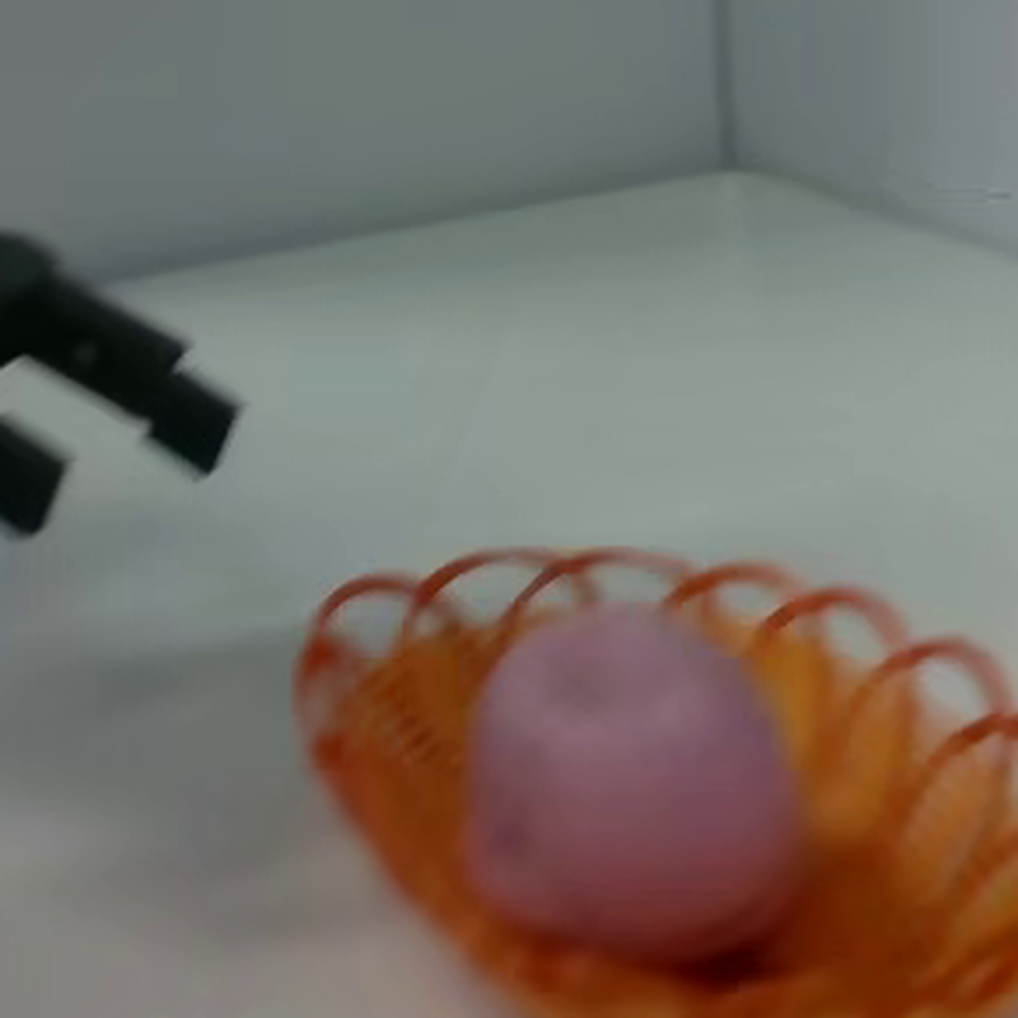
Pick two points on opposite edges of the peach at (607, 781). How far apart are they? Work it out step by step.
Real span: about 5.8 cm
Endpoints: (467, 781), (799, 781)
Apparent span = 799 - 467 = 332 px
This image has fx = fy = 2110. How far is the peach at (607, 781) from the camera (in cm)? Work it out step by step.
Distance = focal length * real span / apparent span = 2110 * 5.8 / 332 = 36.9 cm
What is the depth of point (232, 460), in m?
0.674
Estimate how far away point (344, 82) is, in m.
0.923
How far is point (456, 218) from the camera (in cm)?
95.5
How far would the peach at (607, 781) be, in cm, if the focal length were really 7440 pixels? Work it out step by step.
Distance = focal length * real span / apparent span = 7440 * 5.8 / 332 = 130.0 cm
